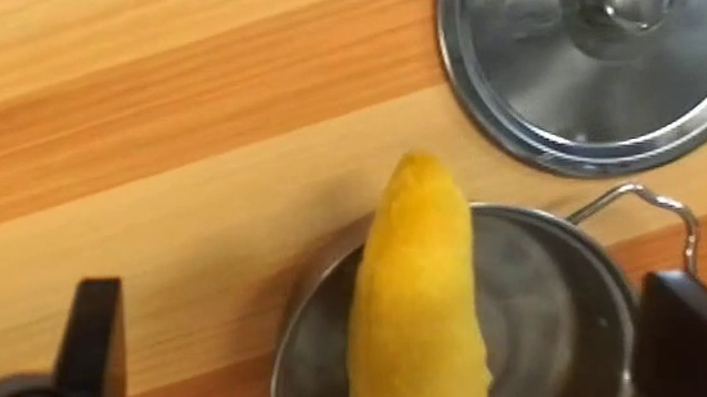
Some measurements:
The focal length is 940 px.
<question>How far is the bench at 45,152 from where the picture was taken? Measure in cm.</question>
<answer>24.3 cm, roughly.</answer>
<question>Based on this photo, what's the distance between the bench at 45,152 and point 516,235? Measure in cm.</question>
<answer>Looks like 13.0 cm.</answer>
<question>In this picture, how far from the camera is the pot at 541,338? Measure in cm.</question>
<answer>It's about 27.8 cm away.</answer>
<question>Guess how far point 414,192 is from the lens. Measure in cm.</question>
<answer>About 22.6 cm from the camera.</answer>
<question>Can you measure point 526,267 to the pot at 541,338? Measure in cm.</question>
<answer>Close to 2.3 cm.</answer>
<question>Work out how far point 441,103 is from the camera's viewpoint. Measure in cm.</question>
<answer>Depth: 26.3 cm.</answer>
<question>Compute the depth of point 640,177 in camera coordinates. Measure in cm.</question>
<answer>It's about 28.1 cm away.</answer>
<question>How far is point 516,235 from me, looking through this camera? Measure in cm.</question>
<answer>It's roughly 26.7 cm from the lens.</answer>
